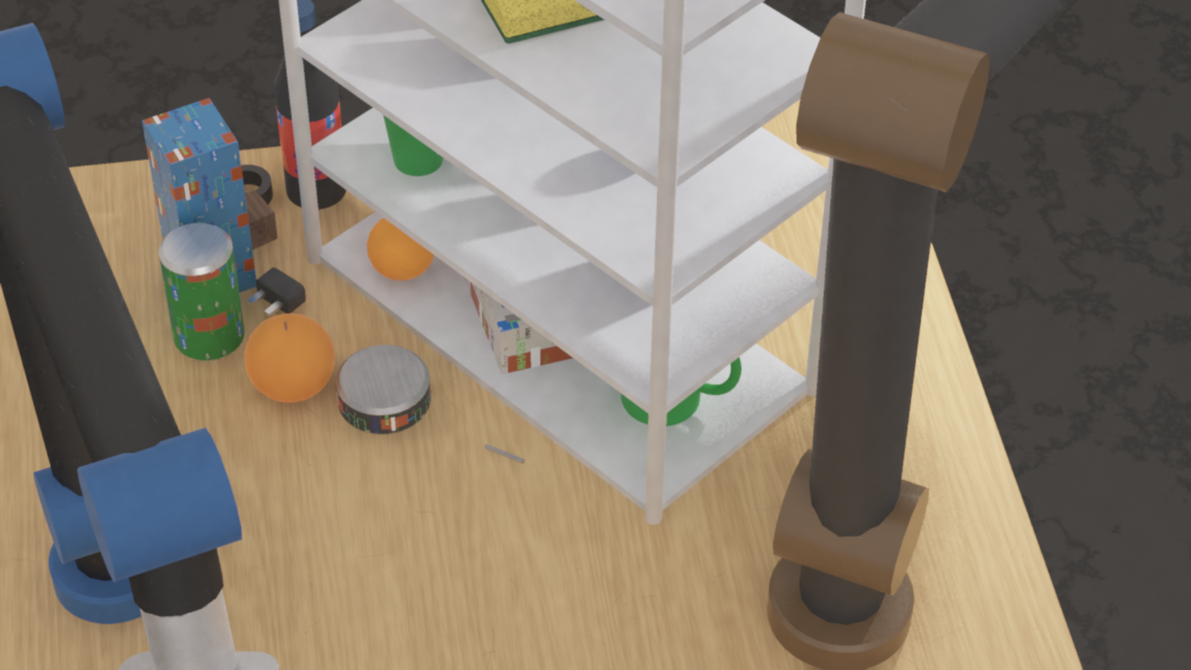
Distance, the can at <202, 292> to the spot at <470, 434>, in metres? Tell me briefly. The can at <202, 292> and the spot at <470, 434> are 0.27 m apart.
The spot at <470, 434> — depth, in metres? Tell me briefly. The distance between the lens and the spot at <470, 434> is 2.22 m.
What is the distance between the camera and the can at <202, 292>, in metres? Tell me briefly. The can at <202, 292> lies at roughly 2.20 m from the camera.
